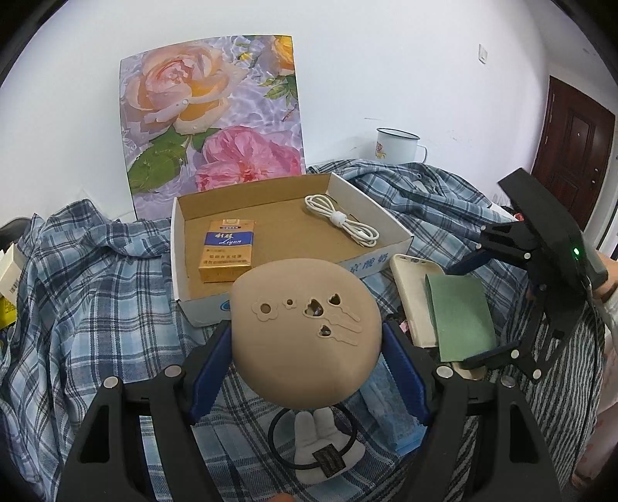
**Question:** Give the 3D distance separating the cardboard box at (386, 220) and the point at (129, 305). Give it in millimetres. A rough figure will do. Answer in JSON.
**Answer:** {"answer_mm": 313}

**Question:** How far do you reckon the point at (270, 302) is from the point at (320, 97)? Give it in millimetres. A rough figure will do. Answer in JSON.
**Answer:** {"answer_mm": 507}

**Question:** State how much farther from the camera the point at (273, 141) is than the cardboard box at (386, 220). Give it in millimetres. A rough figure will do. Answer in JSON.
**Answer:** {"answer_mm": 75}

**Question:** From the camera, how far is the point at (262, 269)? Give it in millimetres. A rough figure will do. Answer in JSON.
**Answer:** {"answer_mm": 124}

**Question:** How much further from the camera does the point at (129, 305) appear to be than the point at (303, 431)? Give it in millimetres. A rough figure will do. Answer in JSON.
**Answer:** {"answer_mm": 82}

